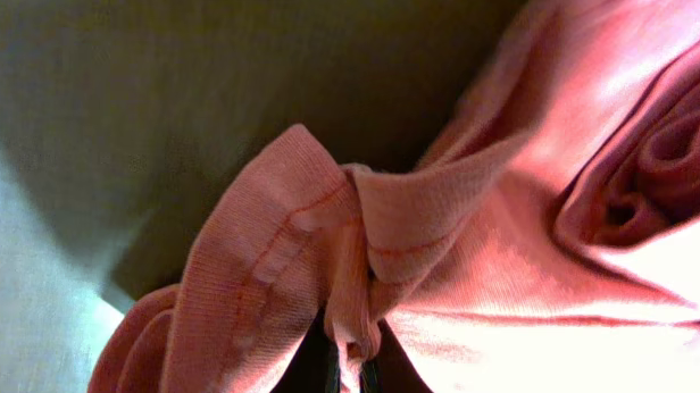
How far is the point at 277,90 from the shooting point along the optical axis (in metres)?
0.065

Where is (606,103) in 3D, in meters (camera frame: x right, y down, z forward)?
(0.062, -0.023, 0.089)

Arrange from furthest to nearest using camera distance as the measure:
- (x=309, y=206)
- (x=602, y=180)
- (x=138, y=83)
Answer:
(x=602, y=180), (x=309, y=206), (x=138, y=83)

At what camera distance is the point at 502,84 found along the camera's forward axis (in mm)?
78

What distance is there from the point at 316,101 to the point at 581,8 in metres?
0.058

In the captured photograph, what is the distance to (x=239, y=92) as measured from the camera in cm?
6.3

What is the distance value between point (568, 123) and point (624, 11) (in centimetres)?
2.5

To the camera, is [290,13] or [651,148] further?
[651,148]

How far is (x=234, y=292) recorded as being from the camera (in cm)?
8.0

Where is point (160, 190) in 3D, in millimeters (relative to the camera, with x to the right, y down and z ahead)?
(-34, -1, 66)

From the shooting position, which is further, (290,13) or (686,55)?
(686,55)

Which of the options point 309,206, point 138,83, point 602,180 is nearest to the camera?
point 138,83

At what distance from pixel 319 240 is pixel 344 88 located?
1.29 inches

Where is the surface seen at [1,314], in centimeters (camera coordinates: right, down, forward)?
(-6.5, 2.2, 6.8)

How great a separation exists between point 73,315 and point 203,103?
52 millimetres

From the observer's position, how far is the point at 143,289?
0.076 m

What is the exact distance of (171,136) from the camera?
6.2 cm

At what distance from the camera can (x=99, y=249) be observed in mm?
68

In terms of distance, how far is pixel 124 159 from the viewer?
6.1cm

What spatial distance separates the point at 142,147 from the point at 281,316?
0.048m

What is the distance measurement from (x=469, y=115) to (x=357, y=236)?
0.119 ft

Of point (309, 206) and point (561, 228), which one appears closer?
point (309, 206)

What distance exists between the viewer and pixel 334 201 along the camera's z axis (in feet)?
0.253
